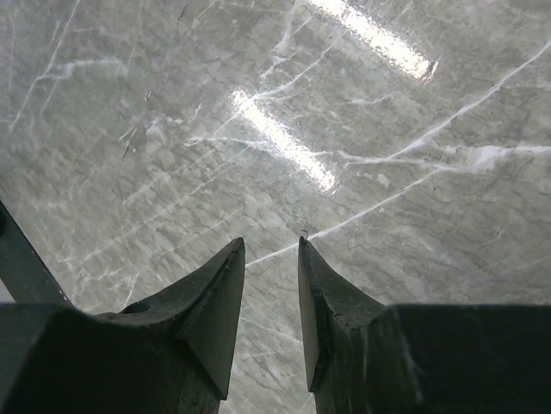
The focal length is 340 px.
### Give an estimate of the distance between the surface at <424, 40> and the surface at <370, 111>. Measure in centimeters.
~4.6 cm

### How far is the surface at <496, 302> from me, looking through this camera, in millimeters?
~188 mm

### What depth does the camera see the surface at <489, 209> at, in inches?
~7.1 in

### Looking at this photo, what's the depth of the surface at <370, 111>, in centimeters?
~20.3 cm

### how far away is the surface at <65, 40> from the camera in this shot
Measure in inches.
~13.3 in

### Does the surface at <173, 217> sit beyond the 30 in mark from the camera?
no

